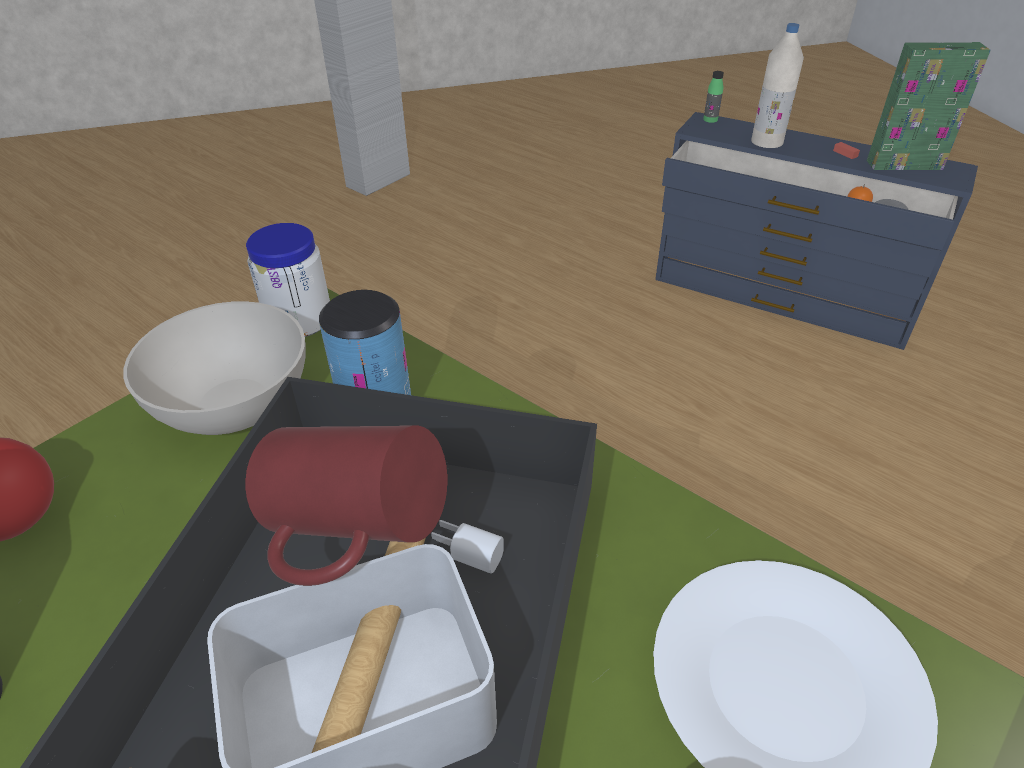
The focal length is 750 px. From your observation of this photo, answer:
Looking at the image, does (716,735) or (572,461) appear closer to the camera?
(716,735)

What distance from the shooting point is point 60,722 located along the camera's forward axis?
414 mm

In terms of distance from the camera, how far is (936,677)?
1.655ft

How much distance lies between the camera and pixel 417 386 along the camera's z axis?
0.728 m

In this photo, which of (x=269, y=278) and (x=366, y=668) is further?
(x=269, y=278)

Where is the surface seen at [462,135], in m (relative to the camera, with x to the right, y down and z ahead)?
(-0.224, -1.123, 3.396)

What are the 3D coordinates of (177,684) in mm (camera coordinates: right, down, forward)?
(-224, 201, 503)

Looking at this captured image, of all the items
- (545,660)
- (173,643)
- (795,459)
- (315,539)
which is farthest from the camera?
(795,459)

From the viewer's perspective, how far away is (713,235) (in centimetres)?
224.4

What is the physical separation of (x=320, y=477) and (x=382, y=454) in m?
0.047

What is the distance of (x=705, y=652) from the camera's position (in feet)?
1.684

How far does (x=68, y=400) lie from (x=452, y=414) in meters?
1.917

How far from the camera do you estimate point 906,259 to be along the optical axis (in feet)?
6.437

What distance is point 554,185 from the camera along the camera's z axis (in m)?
3.028

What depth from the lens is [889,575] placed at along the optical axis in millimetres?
1652

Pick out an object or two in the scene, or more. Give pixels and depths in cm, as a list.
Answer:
- plug [473,546]: 55.3 cm
- can [365,341]: 59.8 cm

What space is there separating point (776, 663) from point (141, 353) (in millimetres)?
587

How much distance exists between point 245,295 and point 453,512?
208.2 centimetres
